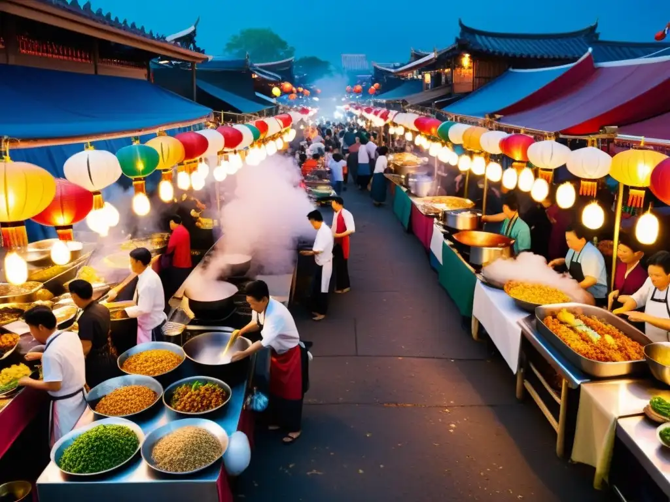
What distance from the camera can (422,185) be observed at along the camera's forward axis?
45.1 ft

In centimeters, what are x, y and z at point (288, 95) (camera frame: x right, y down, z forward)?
(-385, -1297, 4322)

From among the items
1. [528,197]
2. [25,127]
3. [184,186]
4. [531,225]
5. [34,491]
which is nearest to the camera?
[34,491]

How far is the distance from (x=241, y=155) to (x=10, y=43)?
151 inches

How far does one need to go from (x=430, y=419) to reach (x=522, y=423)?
1.02 m

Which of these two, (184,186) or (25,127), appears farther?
(184,186)

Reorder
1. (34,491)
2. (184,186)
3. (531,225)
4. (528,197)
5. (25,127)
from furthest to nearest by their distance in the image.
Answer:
1. (528,197)
2. (531,225)
3. (184,186)
4. (25,127)
5. (34,491)

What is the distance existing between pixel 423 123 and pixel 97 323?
377 inches

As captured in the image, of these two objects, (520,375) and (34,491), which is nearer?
(34,491)

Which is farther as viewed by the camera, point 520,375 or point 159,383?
point 520,375

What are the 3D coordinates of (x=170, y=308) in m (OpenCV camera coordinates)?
(-2.26, 0.80, 7.12)

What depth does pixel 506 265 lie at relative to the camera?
24.0 ft

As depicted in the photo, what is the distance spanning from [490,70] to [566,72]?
655 cm

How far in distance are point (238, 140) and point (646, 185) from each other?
590 cm

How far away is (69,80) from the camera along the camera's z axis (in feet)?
27.5

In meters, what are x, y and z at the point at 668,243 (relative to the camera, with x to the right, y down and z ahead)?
(4.74, -0.11, 7.37)

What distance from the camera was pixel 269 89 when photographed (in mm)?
34719

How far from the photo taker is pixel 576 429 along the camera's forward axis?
4.76 metres

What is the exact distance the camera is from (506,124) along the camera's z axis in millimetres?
10438

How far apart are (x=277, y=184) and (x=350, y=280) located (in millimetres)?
3259

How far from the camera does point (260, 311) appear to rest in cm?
501

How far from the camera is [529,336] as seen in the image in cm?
565

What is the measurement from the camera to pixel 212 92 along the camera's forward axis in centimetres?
1859
